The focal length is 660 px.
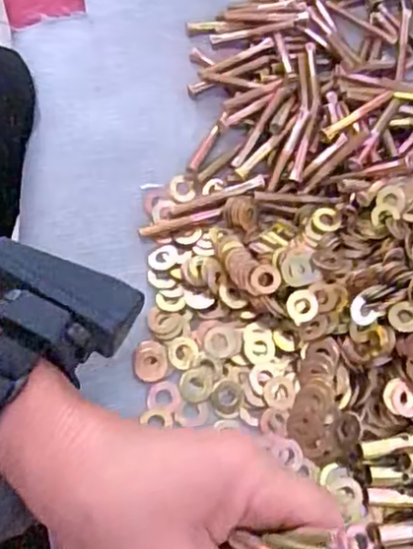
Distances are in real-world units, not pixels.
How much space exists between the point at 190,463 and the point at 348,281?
0.13m

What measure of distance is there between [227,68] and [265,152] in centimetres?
6.8

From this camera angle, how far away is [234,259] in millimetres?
360

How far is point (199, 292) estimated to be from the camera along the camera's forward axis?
0.36 m

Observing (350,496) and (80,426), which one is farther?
(350,496)

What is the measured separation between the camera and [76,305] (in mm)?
290

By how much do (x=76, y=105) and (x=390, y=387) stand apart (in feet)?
0.79

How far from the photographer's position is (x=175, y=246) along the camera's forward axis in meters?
0.37

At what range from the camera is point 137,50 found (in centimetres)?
40.9

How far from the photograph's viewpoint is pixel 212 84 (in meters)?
0.40

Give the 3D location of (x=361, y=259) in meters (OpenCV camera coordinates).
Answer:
(0.083, -0.008, 0.347)

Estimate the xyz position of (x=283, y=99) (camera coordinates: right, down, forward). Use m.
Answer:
(0.047, -0.107, 0.390)

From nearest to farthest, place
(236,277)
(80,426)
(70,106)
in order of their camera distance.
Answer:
(80,426) < (236,277) < (70,106)

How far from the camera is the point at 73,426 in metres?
0.27

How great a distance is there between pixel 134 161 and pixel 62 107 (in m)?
0.06

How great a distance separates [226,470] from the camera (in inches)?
10.24

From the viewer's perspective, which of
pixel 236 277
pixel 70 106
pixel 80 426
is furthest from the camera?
pixel 70 106

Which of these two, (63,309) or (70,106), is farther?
(70,106)

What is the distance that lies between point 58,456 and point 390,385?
166 millimetres

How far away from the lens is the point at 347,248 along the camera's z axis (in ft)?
1.16

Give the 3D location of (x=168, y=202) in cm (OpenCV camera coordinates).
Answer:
(-2.2, -4.2, 37.7)

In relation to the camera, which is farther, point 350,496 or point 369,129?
point 369,129
